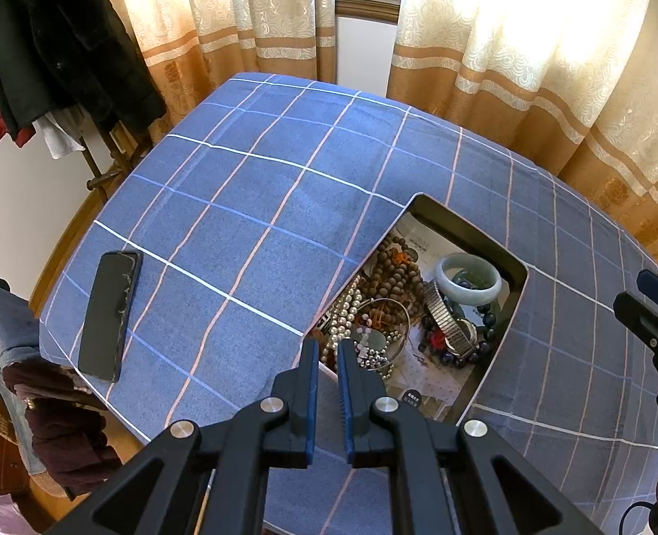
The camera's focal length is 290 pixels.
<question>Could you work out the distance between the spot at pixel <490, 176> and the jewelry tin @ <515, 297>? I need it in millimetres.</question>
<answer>197 mm.</answer>
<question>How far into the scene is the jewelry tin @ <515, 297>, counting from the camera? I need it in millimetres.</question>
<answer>255 mm.</answer>
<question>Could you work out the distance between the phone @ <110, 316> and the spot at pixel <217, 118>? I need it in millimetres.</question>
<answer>343 mm.</answer>
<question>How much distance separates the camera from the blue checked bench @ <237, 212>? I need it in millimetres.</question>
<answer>327 mm.</answer>
